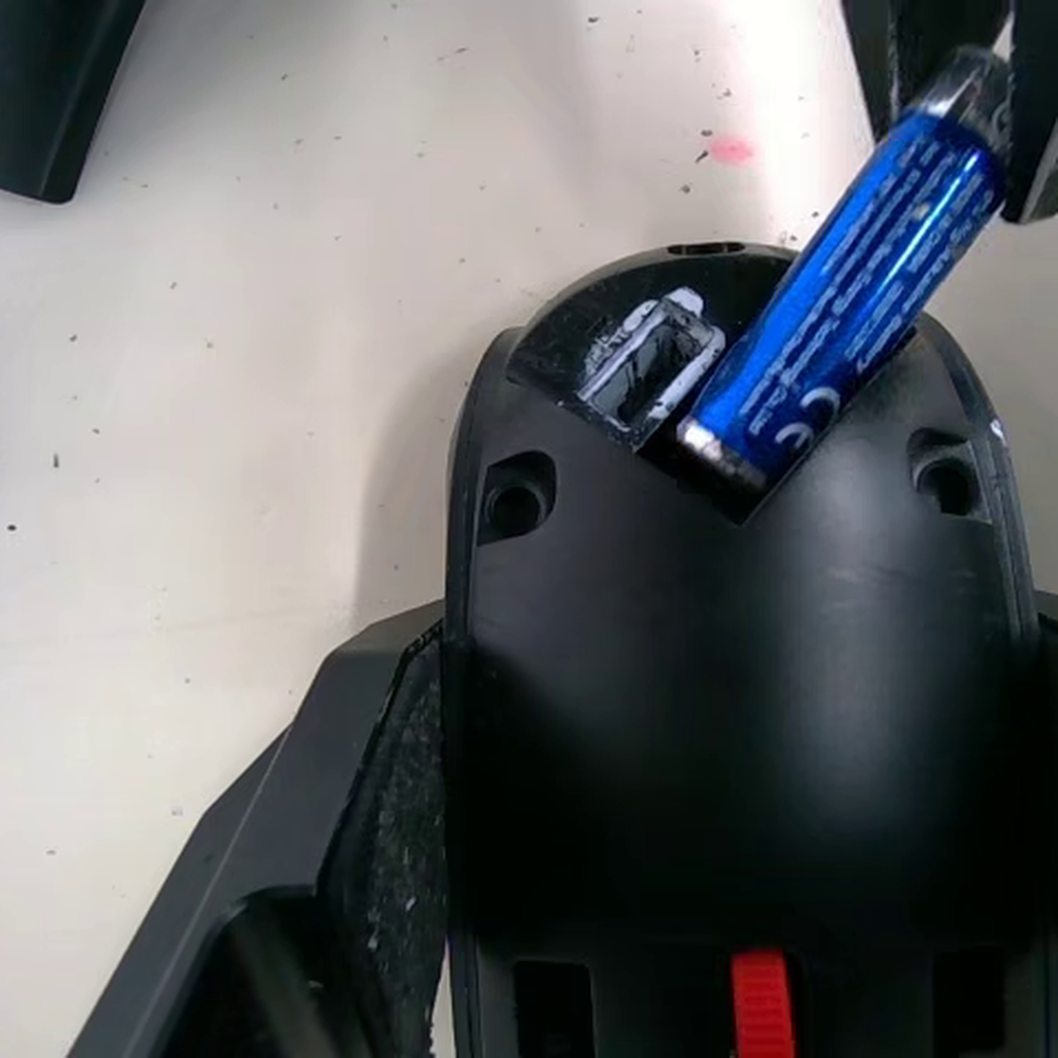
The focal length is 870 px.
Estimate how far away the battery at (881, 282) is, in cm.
8.9
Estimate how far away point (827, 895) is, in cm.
7.3
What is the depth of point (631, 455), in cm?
8.2
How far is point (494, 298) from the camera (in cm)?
12.0
